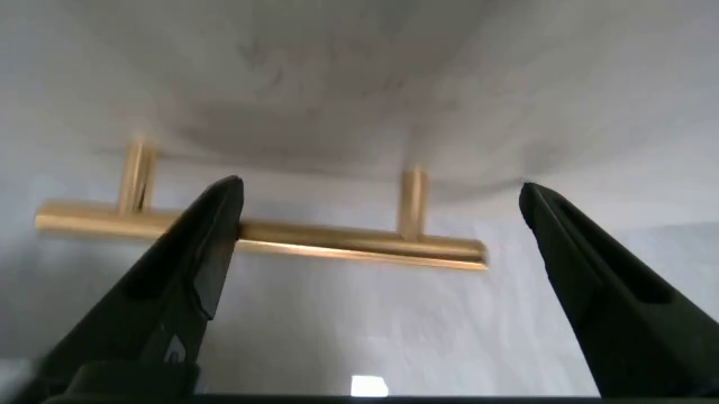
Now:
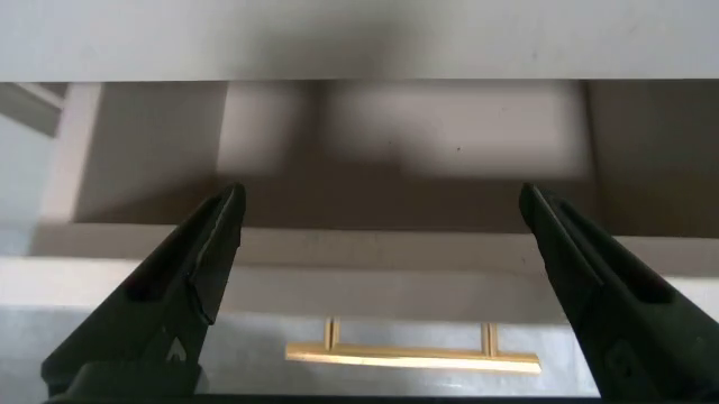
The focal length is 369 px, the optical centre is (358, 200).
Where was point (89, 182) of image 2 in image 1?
out of view
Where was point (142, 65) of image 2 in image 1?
out of view
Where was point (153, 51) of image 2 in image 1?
out of view
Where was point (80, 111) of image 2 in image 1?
out of view
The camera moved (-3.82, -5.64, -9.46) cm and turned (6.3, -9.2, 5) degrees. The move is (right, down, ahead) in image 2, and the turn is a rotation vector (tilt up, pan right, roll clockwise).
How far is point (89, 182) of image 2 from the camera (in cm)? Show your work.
Match in image 1: out of view, so can't triangulate
Depth by eye ≈ 19.3 cm
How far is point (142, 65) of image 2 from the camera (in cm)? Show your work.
Match in image 1: out of view, so can't triangulate
Depth by eye ≈ 15.1 cm
